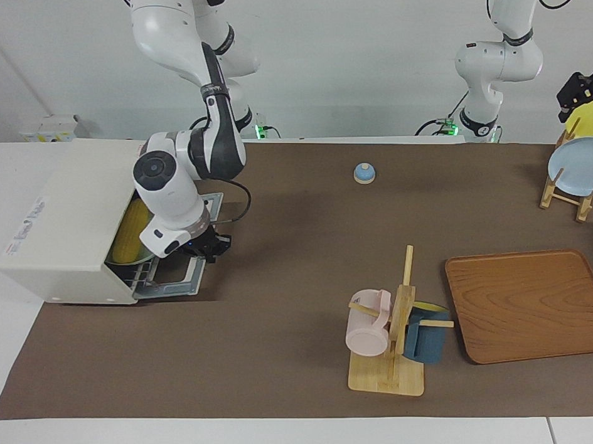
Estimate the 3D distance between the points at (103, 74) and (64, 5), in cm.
29.6
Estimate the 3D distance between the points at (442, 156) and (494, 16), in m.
0.407
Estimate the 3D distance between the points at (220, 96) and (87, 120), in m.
1.585
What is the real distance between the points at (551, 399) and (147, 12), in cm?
107.8
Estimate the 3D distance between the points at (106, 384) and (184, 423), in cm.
19.6
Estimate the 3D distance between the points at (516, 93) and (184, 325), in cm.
174.6
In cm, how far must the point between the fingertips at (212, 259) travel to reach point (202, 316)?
13.4
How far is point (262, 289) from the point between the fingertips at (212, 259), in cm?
14.1
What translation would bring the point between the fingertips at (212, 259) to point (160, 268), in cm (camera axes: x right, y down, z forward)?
-13.7, 2.6, 2.2
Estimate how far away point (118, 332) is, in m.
0.878
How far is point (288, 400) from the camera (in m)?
0.800
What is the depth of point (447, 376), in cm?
83.6
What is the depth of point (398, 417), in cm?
78.4
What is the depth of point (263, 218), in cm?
106.8
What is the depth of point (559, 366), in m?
0.848
